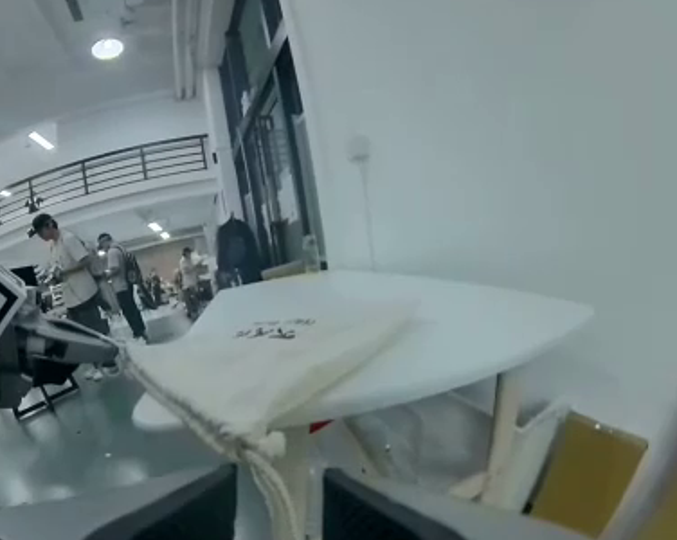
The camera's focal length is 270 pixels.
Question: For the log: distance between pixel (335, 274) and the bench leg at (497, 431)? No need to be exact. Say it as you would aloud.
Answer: eighty-nine centimetres

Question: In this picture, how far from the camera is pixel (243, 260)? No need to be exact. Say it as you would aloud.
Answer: three hundred eighty-one centimetres

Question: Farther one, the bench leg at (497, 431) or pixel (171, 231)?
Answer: pixel (171, 231)

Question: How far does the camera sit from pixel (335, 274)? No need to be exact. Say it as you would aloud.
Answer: one hundred eighteen centimetres

